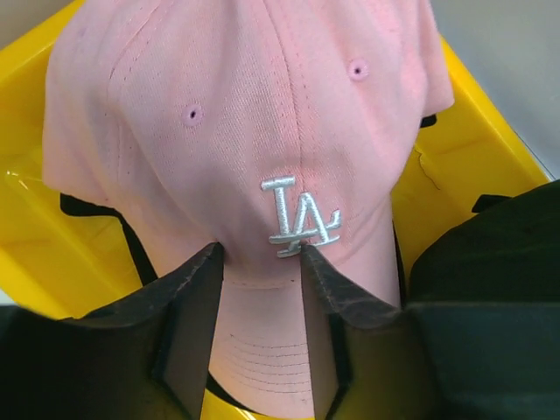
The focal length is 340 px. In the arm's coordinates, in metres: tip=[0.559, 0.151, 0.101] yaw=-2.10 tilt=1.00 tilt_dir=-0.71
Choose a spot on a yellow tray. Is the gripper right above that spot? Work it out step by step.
Yellow tray: at (65, 266)
Spot straight below the gripper: (261, 251)
Offset right in the image ≈ -0.093 m
Offset up in the image ≈ -0.009 m
Image right, in the arm's axes = (cos(yaw), sin(yaw)) = (cos(-2.10), sin(-2.10)) = (-0.505, -0.863)
Image up, in the arm's axes = (-sin(yaw), cos(yaw)) = (0.863, -0.505)
Move = offset right · image right + offset up · image up = -0.093 · (-0.505, -0.863) + (-0.009) · (0.863, -0.505) = (0.039, 0.085) m
Target = tip + move = (0.559, 0.151) + (0.039, 0.085) = (0.598, 0.236) m
Length of the move = √(0.039² + 0.085²) = 0.094 m
Lined up (within 0.02 m)? 0.094 ≥ 0.02, so no
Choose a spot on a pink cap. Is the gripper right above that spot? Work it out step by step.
Pink cap: at (251, 126)
Spot straight below the gripper: (261, 251)
Offset right in the image ≈ -0.011 m
Offset up in the image ≈ 0.045 m
Image right, in the arm's axes = (cos(yaw), sin(yaw)) = (cos(-2.10), sin(-2.10)) = (-0.505, -0.863)
Image up, in the arm's axes = (-sin(yaw), cos(yaw)) = (0.863, -0.505)
Move = offset right · image right + offset up · image up = -0.011 · (-0.505, -0.863) + 0.045 · (0.863, -0.505) = (0.044, -0.013) m
Target = tip + move = (0.559, 0.151) + (0.044, -0.013) = (0.603, 0.138) m
Length of the move = √(0.044² + (-0.013)²) = 0.046 m
Lined up (within 0.02 m)? 0.046 ≥ 0.02, so no
